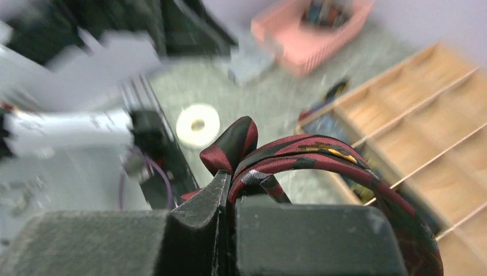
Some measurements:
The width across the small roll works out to 11.5cm.
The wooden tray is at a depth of 55.5cm.
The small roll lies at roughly 65.0cm from the camera.
